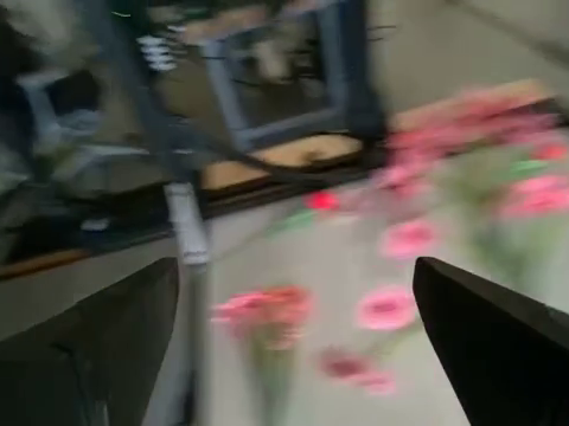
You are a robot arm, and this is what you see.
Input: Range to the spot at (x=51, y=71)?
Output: approximately 2091 mm
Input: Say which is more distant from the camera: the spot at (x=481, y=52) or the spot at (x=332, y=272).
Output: the spot at (x=481, y=52)
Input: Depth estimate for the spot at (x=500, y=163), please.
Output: approximately 706 mm
